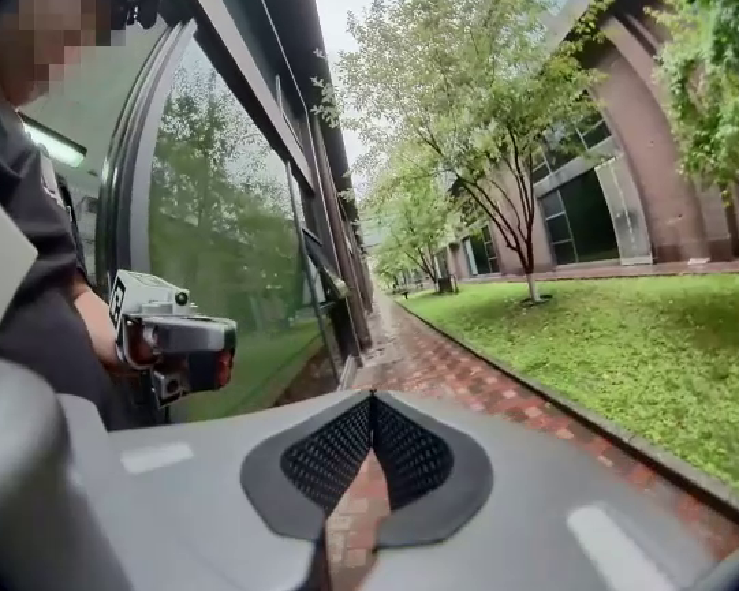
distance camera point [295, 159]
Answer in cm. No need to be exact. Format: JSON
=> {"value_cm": 200}
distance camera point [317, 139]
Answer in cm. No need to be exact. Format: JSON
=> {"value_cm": 319}
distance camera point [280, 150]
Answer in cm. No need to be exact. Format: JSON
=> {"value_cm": 171}
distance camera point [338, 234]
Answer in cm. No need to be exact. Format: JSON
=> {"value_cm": 326}
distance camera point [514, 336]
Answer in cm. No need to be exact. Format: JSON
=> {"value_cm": 224}
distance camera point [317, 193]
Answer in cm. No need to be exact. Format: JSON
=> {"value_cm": 284}
